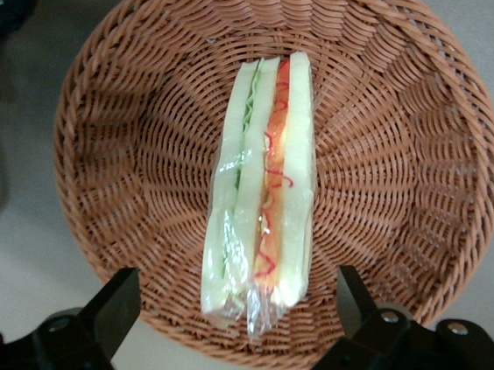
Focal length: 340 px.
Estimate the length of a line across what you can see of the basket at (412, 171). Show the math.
Actual size ≈ 28.5 cm
Edges: (72, 231), (479, 78)
Apparent size = sqrt((479 - 72)^2 + (231 - 78)^2) = 435 px
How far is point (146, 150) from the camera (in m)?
0.265
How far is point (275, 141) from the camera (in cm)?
18.5
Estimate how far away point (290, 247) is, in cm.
16.2
